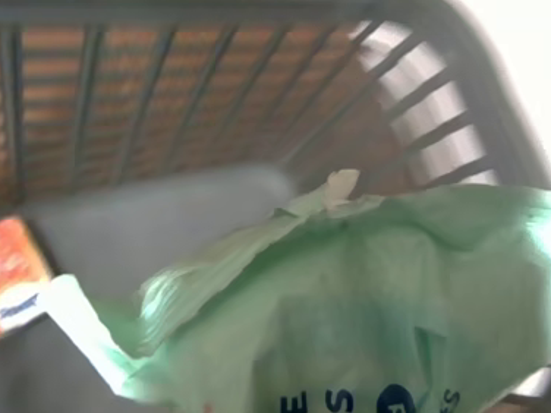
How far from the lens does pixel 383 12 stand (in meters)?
0.313

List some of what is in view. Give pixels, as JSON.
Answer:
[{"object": "green wipes pack", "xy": [383, 321]}]

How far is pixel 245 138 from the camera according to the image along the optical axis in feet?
1.372

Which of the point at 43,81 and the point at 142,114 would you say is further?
the point at 142,114

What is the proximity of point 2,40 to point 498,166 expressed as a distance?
29.9cm

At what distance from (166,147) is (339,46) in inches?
5.98

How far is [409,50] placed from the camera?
342mm

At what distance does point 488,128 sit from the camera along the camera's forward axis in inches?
12.70

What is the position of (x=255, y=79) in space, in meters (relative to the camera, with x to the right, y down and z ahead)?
(-0.013, -0.088, 0.333)

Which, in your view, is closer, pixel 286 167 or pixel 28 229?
pixel 28 229

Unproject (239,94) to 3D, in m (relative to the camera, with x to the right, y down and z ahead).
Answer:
(-0.025, -0.080, 0.341)

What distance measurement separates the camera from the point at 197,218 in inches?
17.85

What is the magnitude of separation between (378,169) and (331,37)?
0.130m

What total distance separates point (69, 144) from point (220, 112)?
4.12 inches

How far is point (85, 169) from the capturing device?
36.4 centimetres

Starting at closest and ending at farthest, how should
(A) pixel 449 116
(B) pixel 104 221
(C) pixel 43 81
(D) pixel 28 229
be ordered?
(C) pixel 43 81 → (A) pixel 449 116 → (D) pixel 28 229 → (B) pixel 104 221

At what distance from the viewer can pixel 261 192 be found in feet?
1.626

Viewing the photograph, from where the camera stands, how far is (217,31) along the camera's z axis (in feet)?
0.879
